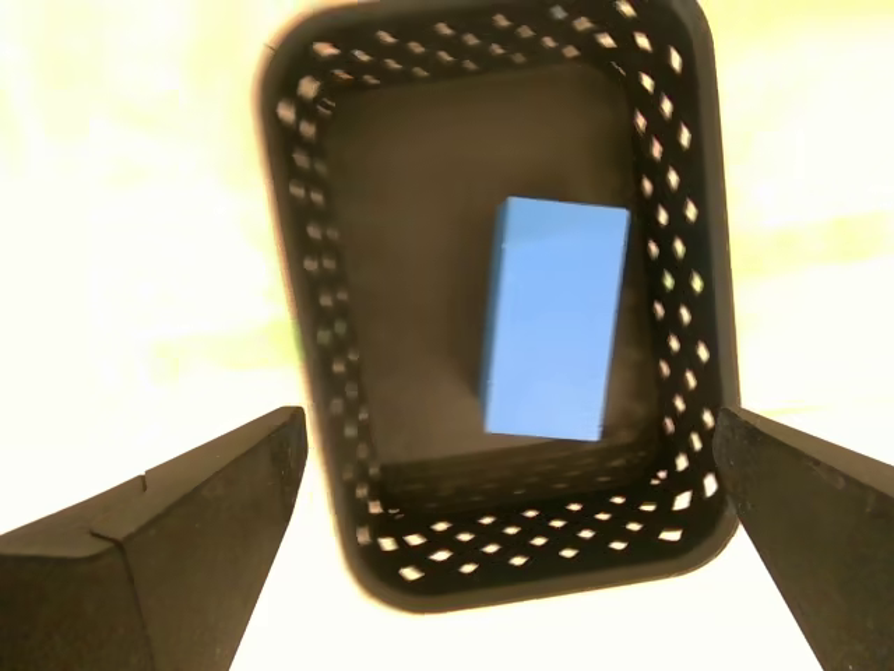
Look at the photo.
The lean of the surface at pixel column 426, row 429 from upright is 90°.
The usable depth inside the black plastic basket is 2.2 inches.
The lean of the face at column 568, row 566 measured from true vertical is 4°.
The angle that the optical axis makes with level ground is 81°.
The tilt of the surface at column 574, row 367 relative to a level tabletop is 1°.
